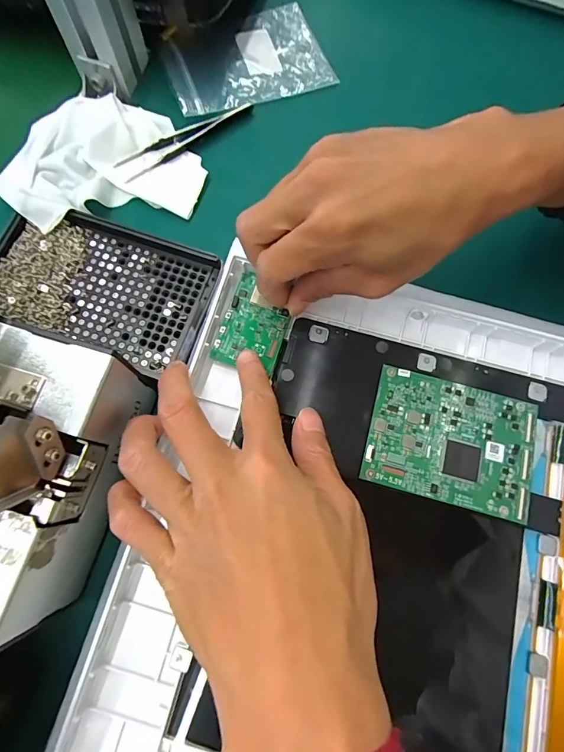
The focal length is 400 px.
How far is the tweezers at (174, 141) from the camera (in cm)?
30.0
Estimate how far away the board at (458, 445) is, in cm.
23.4
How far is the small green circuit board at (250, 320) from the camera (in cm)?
25.2
